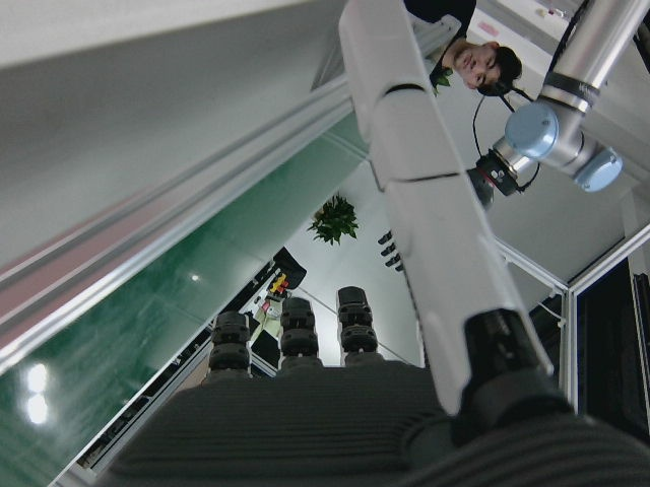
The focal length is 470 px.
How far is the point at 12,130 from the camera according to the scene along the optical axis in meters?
0.410

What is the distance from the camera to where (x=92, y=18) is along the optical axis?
410 millimetres

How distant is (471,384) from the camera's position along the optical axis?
83 mm

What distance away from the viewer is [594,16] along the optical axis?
659 millimetres

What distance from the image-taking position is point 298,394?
0.330 feet

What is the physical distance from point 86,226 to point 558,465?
0.279 metres

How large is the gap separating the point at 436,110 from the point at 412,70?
15 millimetres

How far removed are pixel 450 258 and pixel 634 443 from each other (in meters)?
0.043

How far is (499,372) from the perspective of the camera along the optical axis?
0.082m

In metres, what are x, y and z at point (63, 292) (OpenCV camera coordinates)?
(-0.140, 0.024, 0.250)

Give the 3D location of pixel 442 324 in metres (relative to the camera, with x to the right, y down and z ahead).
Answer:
(0.022, 0.015, 0.091)

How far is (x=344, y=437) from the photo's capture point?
86 mm

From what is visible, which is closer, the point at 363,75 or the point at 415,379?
the point at 415,379

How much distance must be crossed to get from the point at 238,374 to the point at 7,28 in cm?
33.2

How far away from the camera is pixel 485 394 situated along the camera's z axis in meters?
0.081

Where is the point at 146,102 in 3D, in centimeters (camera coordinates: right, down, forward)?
(-21.5, -17.2, 56.2)

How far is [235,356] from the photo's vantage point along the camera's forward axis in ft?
0.635

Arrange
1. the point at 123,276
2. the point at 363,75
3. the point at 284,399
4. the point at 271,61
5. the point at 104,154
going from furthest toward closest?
the point at 271,61, the point at 104,154, the point at 123,276, the point at 363,75, the point at 284,399

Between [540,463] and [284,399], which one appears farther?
[284,399]

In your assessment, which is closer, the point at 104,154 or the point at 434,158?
the point at 434,158

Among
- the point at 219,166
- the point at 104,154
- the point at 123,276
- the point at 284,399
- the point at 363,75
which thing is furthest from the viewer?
the point at 104,154

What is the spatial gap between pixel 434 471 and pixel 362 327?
144 millimetres

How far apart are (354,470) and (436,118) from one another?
0.266 feet
